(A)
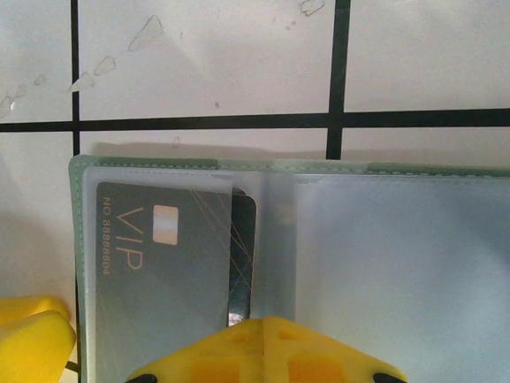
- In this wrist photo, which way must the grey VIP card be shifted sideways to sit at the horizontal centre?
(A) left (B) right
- B
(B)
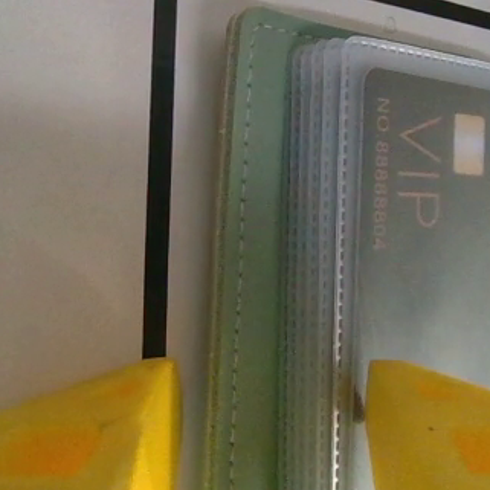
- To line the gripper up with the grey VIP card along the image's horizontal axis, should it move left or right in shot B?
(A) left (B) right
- B
